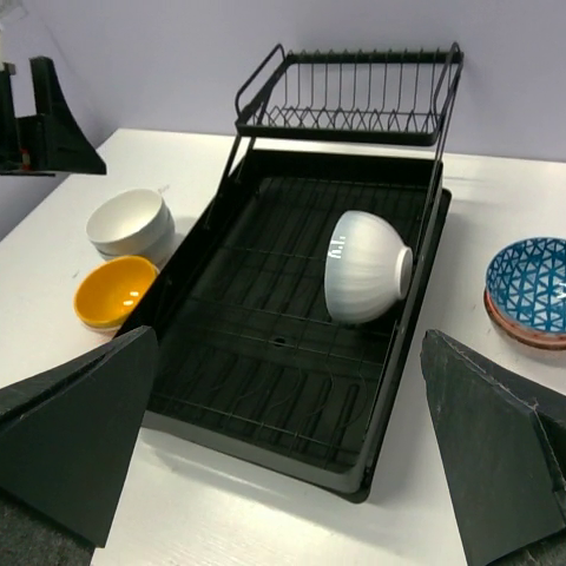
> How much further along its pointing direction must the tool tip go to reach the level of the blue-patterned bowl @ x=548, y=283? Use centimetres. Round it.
About 24 centimetres.
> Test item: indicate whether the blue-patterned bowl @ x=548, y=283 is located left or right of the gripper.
Right.
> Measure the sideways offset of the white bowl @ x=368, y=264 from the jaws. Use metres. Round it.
Right 0.07 metres.
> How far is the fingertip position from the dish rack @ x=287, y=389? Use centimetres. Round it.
About 37 centimetres.
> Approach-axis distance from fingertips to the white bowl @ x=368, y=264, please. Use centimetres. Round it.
About 21 centimetres.
